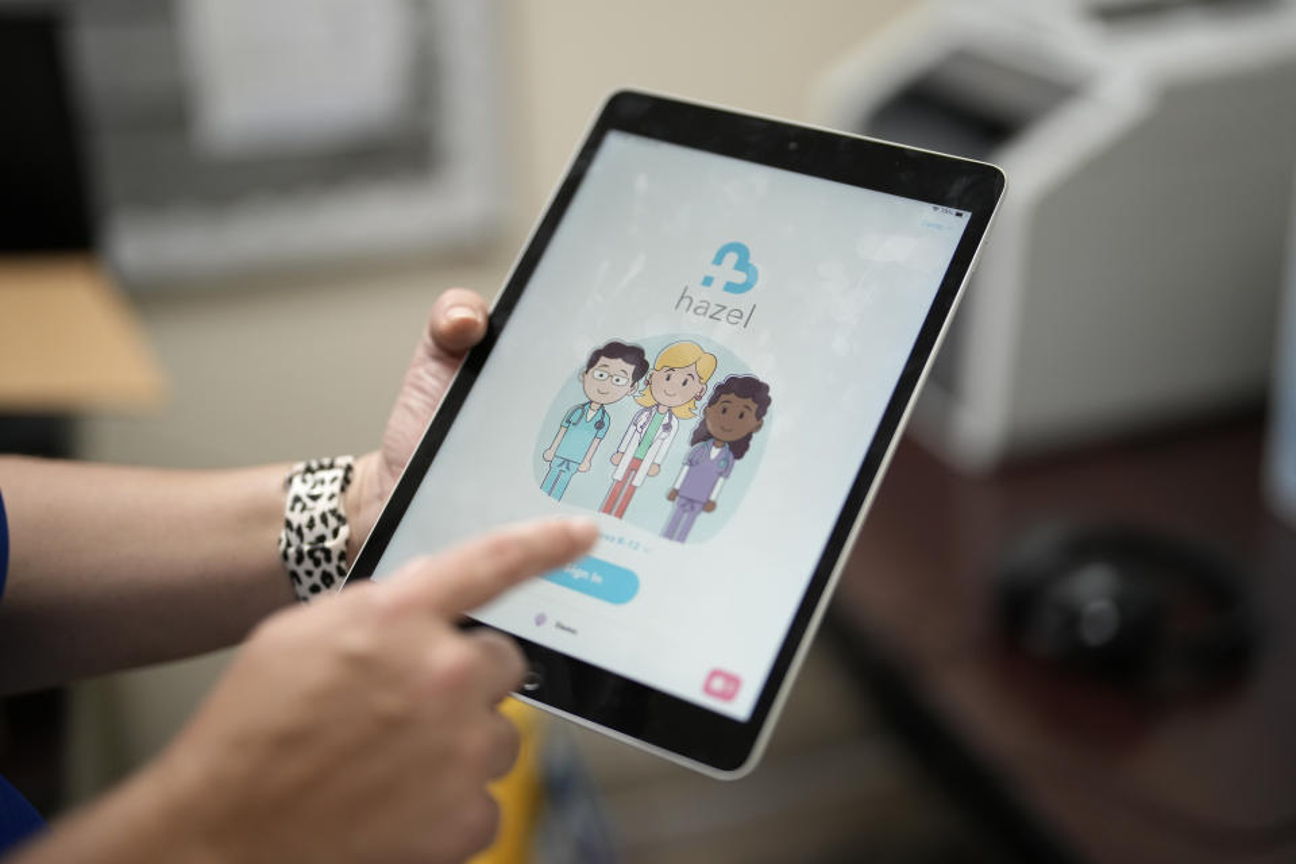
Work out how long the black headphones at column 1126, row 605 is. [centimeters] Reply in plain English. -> Probably 14.9 cm.
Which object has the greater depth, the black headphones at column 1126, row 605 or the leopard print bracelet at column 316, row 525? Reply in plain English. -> The black headphones is further away.
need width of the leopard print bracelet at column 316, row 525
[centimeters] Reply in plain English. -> Somewhere near 2.8 cm.
